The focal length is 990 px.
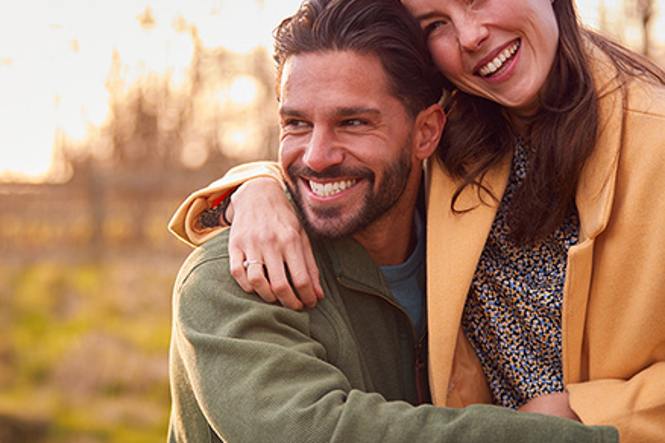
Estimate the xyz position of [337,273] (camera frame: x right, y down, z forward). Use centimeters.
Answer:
(1, 12, 222)

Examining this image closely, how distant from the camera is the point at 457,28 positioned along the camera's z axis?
7.53ft

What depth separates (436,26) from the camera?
2369 mm

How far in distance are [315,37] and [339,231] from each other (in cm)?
47

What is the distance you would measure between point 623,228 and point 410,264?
1.92ft

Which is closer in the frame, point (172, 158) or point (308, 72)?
point (308, 72)

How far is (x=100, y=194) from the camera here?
12.9m

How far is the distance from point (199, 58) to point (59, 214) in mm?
3511

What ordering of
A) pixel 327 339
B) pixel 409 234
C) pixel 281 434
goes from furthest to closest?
1. pixel 409 234
2. pixel 327 339
3. pixel 281 434

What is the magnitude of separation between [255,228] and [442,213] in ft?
1.52

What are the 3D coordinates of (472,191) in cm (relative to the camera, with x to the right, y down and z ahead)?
(33, -7, 230)

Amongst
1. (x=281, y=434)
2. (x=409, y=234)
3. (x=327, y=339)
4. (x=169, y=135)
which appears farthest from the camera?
(x=169, y=135)

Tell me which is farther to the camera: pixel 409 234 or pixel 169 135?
pixel 169 135

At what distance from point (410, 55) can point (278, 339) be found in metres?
0.83

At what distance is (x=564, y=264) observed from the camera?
2206mm

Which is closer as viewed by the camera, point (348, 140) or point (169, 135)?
point (348, 140)

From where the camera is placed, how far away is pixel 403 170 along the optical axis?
238 cm

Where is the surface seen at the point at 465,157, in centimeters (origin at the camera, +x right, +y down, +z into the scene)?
(32, -15, 237)

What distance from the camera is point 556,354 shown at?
220cm

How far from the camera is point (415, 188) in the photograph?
253cm

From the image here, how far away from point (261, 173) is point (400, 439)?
1.02m

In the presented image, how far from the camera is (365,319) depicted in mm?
2250

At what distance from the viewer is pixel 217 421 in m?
1.81
